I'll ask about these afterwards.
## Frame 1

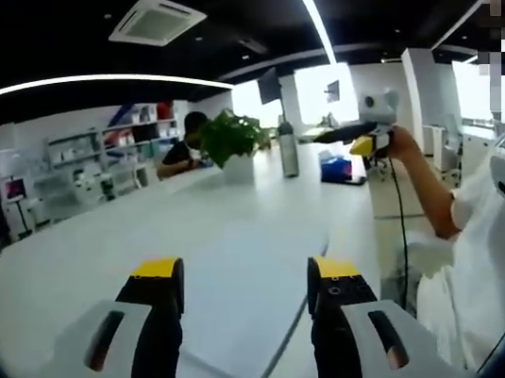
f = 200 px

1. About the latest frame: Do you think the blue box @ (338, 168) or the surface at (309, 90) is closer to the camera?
blue box @ (338, 168)
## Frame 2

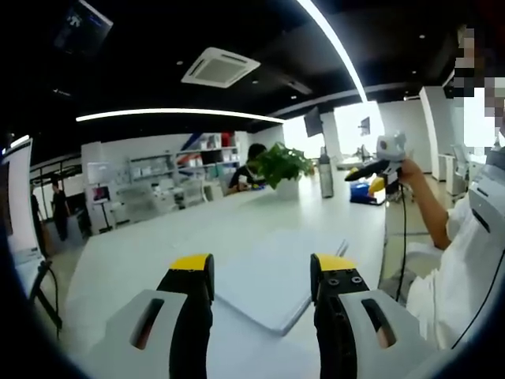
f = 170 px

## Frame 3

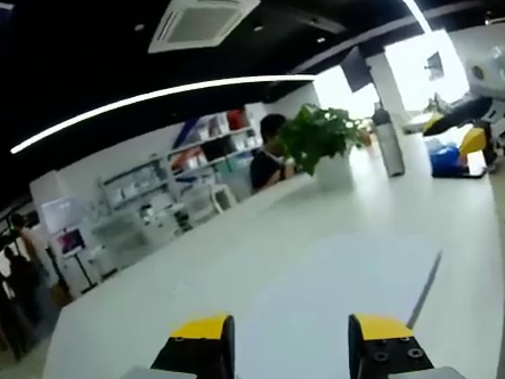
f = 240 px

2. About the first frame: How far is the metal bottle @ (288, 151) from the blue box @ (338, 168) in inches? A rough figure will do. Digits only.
9
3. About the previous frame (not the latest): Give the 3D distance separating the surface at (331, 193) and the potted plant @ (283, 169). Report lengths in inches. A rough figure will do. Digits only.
12
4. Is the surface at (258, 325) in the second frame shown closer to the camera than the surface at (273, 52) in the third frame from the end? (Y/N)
Y
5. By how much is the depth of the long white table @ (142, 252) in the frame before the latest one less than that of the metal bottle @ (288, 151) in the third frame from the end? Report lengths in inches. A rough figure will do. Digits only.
14
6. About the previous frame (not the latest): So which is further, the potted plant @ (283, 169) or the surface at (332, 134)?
surface at (332, 134)
